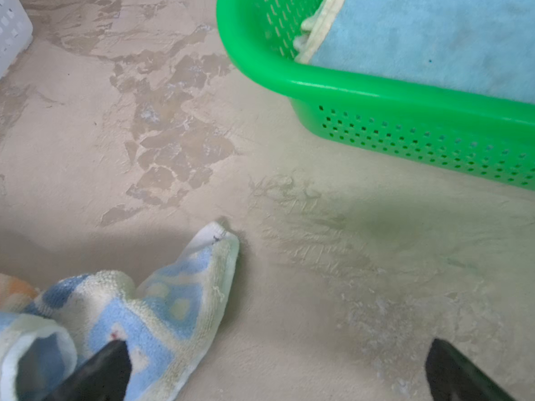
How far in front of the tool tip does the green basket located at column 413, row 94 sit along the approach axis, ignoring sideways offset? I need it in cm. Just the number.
6.1
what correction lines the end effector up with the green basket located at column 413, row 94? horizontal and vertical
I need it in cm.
5.5 right / 6.4 up
